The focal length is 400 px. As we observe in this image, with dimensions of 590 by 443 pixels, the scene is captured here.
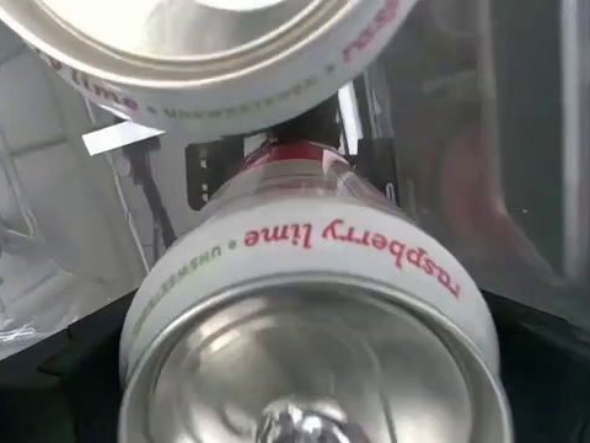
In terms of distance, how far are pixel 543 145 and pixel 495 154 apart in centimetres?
1.9

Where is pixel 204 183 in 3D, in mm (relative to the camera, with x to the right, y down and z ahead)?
(-39, -16, 166)

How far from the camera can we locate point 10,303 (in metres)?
0.183

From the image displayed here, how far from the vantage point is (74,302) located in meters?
0.183

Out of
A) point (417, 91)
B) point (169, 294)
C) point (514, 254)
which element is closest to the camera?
point (169, 294)

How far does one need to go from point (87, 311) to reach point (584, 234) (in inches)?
8.98

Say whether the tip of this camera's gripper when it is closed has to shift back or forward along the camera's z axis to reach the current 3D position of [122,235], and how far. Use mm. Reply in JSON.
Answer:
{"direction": "forward", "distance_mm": 66}

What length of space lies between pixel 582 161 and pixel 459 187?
5.0 centimetres

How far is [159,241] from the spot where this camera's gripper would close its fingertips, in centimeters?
9.2

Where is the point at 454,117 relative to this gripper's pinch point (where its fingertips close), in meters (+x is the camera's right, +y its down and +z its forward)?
(0.063, -0.061, 0.057)

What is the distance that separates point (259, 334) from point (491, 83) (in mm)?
150

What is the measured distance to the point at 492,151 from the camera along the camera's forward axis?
171 millimetres

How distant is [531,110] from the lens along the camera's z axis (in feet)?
0.549

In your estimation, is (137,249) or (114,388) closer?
(114,388)

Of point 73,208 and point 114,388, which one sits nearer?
point 114,388

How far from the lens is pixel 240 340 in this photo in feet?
0.198

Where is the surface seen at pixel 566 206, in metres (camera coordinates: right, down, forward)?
(0.114, -0.006, 0.179)

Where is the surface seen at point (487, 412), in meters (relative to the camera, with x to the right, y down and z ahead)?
(0.030, 0.030, 0.064)

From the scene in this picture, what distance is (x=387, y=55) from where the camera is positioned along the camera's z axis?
159 mm

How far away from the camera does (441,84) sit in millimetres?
163

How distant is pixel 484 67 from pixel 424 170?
45 millimetres

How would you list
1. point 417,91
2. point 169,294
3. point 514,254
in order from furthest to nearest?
point 514,254 → point 417,91 → point 169,294

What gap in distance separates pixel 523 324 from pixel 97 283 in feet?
0.561

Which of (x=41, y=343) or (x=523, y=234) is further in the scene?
(x=523, y=234)

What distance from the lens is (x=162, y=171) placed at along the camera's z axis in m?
0.168

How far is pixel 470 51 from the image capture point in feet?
0.524

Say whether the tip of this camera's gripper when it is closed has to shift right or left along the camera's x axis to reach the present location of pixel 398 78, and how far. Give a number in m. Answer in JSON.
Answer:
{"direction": "right", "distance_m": 0.040}
